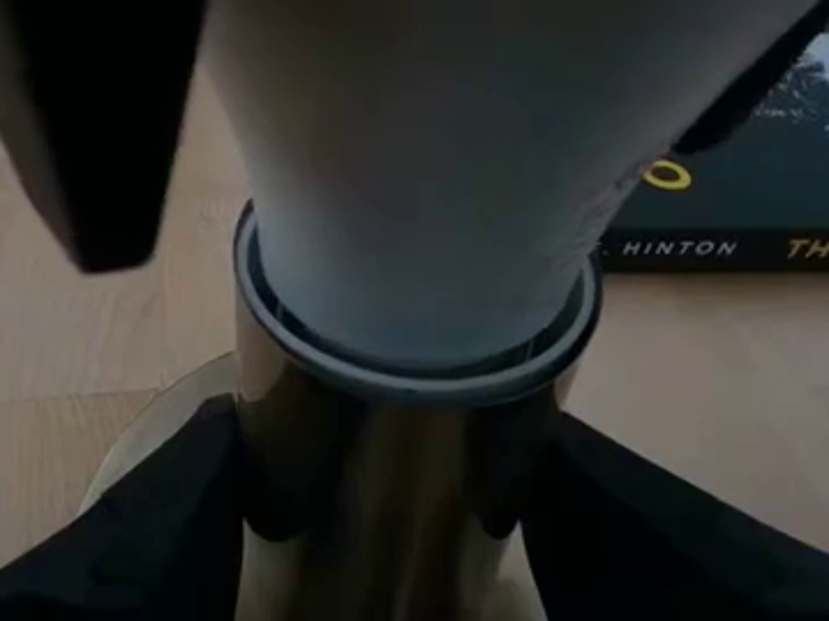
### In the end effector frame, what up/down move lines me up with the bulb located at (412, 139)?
up by 4.8 cm

